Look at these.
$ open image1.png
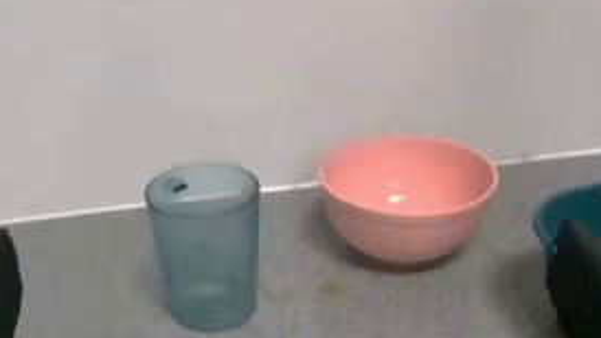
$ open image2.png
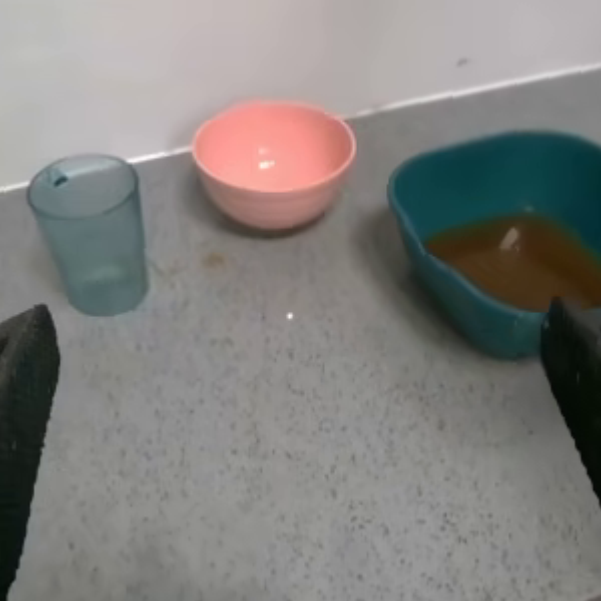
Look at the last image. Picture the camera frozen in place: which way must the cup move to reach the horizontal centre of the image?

right

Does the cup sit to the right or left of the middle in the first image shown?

left

